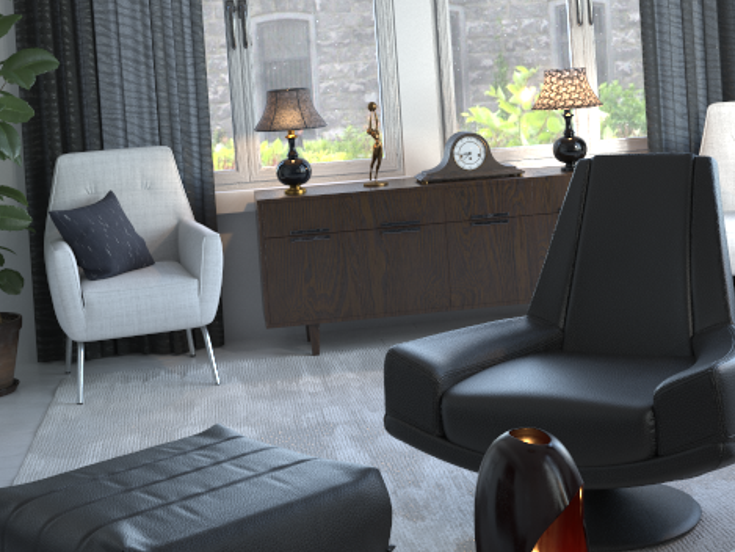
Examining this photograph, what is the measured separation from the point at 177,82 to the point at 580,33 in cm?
167

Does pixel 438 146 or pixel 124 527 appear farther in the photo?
pixel 438 146

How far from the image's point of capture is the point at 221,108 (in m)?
5.59

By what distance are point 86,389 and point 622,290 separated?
227cm

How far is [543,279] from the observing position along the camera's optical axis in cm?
360

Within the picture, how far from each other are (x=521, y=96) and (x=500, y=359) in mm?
2505

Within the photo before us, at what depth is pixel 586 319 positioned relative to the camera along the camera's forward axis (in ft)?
11.6

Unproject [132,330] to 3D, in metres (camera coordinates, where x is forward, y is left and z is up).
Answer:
(4.86, 0.81, -0.18)

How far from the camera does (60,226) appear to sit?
4.96m

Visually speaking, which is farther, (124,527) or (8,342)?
(8,342)

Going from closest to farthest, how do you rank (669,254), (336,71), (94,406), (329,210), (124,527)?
(124,527) < (669,254) < (94,406) < (329,210) < (336,71)

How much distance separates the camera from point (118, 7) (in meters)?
5.32

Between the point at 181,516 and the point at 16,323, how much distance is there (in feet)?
9.16

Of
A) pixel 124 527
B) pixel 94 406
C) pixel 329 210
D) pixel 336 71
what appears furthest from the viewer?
pixel 336 71

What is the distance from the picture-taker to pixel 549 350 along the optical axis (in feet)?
11.6

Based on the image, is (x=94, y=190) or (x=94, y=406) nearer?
(x=94, y=406)

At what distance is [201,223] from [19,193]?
74cm

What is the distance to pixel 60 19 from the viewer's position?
17.4 feet

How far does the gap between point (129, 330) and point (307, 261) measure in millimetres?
728

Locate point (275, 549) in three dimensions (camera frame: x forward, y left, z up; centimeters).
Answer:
(244, 16, -46)

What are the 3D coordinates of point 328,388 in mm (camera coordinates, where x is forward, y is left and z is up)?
(4773, 130, -373)

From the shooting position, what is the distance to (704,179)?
3447mm

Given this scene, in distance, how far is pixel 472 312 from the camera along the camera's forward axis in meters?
5.81
